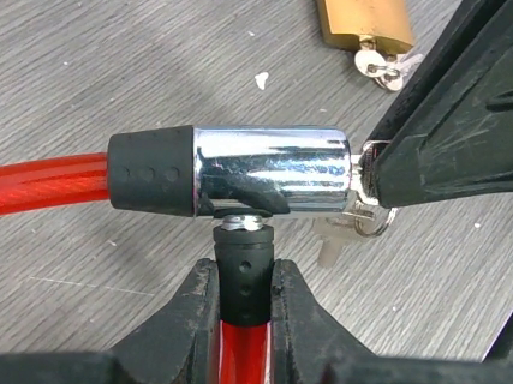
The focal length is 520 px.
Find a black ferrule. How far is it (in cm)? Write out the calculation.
Location: (244, 249)
Endpoints: (243, 229), (243, 325)
Apparent size = 325 - 229 = 96 px
True size ≈ 2.4 cm
Distance = focal length * true size / apparent size = 520 * 2.4 / 96 = 13.0 cm
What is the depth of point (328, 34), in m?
0.285
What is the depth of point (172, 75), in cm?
25.3
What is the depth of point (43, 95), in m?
0.226
